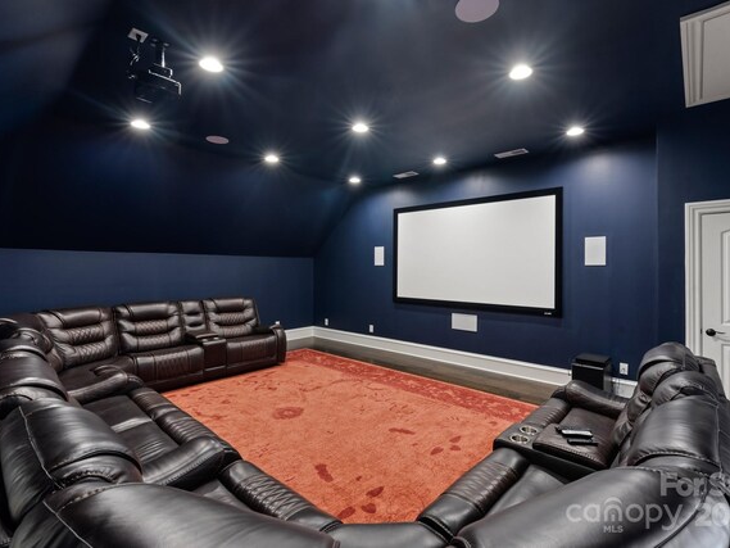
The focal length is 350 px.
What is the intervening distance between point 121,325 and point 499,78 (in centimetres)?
479

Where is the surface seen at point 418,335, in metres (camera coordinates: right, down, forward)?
(0.86, 0.97, 5.41)

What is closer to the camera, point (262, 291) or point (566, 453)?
point (566, 453)

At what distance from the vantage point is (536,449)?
168 centimetres

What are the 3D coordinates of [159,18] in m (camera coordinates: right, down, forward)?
(-1.11, -1.39, 1.94)

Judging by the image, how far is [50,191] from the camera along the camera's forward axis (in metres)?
3.95

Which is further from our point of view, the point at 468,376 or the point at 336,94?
the point at 468,376

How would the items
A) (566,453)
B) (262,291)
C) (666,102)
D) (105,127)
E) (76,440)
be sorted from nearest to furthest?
(76,440) → (566,453) → (666,102) → (105,127) → (262,291)

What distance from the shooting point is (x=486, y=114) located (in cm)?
310

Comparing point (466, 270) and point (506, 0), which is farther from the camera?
point (466, 270)

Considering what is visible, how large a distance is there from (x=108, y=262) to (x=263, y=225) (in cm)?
215

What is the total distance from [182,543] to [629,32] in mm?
2951

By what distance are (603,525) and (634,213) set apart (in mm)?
3965

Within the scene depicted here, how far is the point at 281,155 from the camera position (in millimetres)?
4392

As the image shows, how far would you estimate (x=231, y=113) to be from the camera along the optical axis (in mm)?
3204

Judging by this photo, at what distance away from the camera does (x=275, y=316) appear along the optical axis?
6.62 metres

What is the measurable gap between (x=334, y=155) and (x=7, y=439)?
390 cm

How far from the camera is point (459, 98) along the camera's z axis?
9.18 feet

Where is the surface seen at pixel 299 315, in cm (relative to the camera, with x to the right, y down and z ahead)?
(-129, 82, 699)

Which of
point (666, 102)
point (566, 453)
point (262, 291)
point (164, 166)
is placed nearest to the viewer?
point (566, 453)

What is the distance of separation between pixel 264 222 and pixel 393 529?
5.32 metres

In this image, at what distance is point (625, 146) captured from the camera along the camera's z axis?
3585 mm

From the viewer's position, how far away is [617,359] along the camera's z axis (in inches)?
143
